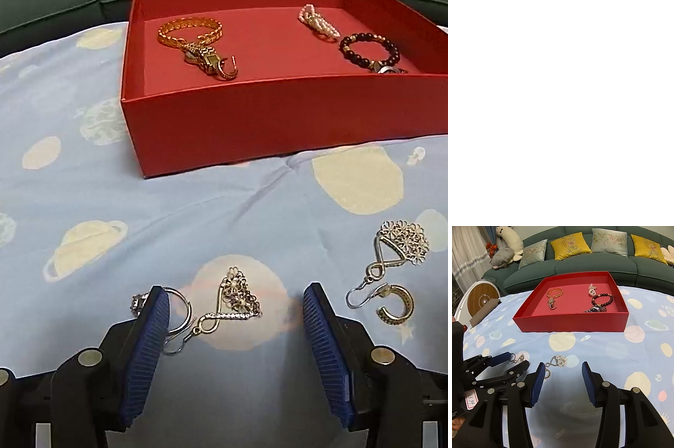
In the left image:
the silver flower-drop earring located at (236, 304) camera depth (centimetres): 12.9
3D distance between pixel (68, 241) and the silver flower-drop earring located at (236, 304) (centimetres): 8.7
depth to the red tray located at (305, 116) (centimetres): 15.3
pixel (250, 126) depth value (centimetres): 15.1
